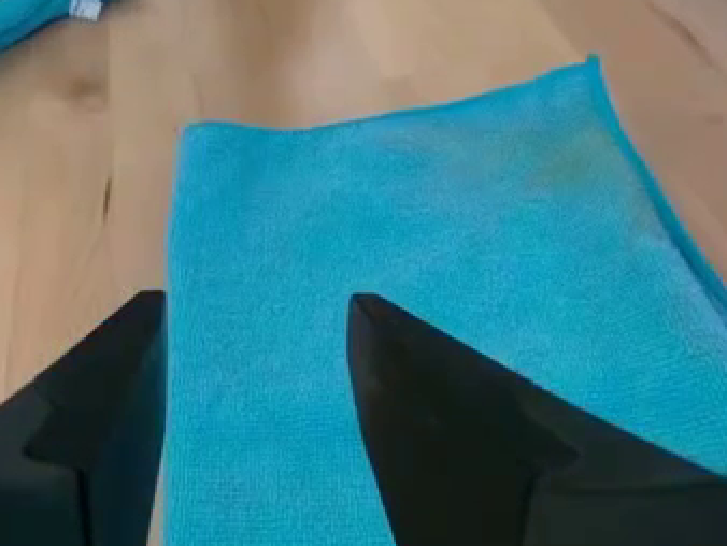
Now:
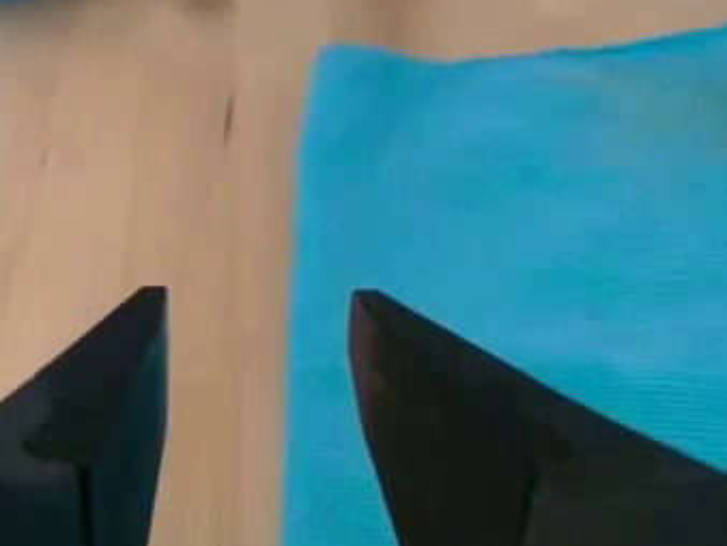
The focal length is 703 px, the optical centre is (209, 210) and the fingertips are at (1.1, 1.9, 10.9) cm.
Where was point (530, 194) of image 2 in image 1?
[375, 243]
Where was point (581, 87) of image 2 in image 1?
[414, 143]
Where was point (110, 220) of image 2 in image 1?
out of view
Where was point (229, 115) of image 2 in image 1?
[107, 195]
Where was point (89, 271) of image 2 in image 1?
out of view
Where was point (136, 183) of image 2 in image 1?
[20, 267]
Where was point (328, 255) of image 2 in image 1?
[203, 314]
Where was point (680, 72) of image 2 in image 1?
[493, 124]
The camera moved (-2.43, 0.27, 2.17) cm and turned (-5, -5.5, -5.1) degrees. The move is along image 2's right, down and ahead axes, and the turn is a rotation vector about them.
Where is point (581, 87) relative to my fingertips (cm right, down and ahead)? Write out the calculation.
In image 1: (414, 143)
Lens distortion: small
Without the rotation = (414, 143) rotated by (5, 5.5, 5.1) degrees = (501, 100)
Shift in x = 501 − 581 = -80 px
Pixels from centre = 501 − 209 = 292 px
Depth = (focal length × move right − pixels from centre × move ahead) ÷ shift = (703 × (-2.43) − 292 × 2.17) ÷ (-80) = (-1708.29 − 633.64) ÷ (-80) = -2341.93 ÷ (-80) = 29.3 cm
Right of the camera ≈ 15.7 cm
Down from the camera ≈ -5.2 cm
From the fingertips = (right, down, depth) − fingertips = (15.7, -5.2, 29.3) − (1.1, 1.9, 10.9) = (14.6, -7.1, 18.4) cm
Between the fingers? no
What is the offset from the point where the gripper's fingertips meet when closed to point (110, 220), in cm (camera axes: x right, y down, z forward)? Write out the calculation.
In image 1: out of view, so can't triangulate
Estimated depth ≈ 29.6 cm
Right of the camera = (x − centre x) × depth ÷ focal length = (110 − 209) × 29.6 ÷ 703 = -4.2 cm
Down from the camera = (y − centre y) × depth ÷ focal length = (220 − 210) × 29.6 ÷ 703 = 0.4 cm
From the fingertips = (right, down, depth) − fingertips = (-4.2, 0.4, 29.6) − (1.1, 1.9, 10.9) = (-5.3, -1.5, 18.7) cm
Between the fingers? no
